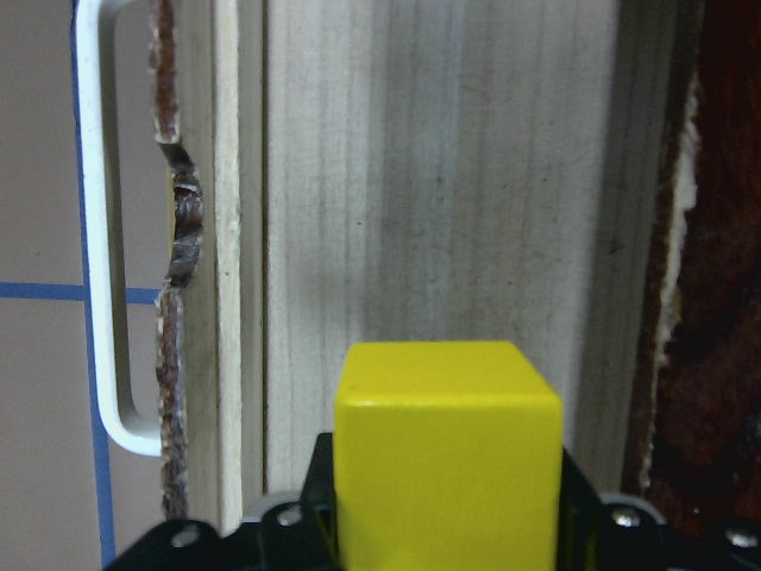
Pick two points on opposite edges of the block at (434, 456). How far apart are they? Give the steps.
Actual span ~ 4.9 cm
Endpoints: (334, 456), (560, 456)
Apparent span = 560 - 334 = 226 px
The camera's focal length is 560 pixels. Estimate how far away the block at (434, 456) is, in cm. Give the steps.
Distance = focal length * actual span / apparent span = 560 * 4.9 / 226 = 12.1 cm
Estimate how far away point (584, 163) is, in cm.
22.2
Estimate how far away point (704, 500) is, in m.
0.16
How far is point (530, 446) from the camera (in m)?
0.12
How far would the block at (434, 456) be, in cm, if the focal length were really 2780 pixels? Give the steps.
Distance = focal length * actual span / apparent span = 2780 * 4.9 / 226 = 60.3 cm
